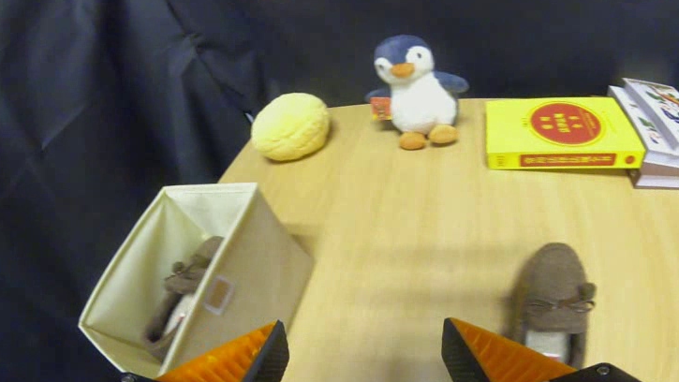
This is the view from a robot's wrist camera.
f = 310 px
[request] With x counting up from the image's left edge, would assigning the knobbly yellow ball's x to the plush penguin by mistake give an x that is too small or too large?
[reply] Too small
[request] In a photo editor, should I drag the plush penguin right or left to bring it horizontally closer to the knobbly yellow ball?
[reply] Left
